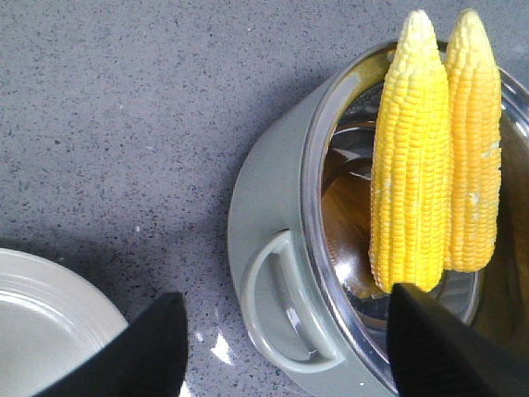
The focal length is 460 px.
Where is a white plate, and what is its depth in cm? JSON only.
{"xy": [58, 319], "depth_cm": 27.6}
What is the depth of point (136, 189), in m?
0.33
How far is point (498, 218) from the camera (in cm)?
37.3
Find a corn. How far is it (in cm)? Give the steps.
Position in the image: (410, 189)
Opposite edges: (374, 150), (449, 152)
Span in pixels = sqrt((449 - 374)^2 + (152 - 150)^2) = 75 px
Real span: about 4.8 cm
Distance from the camera = focal length * real span / span in pixels = 460 * 4.8 / 75 = 29.4 cm
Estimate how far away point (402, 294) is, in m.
0.11
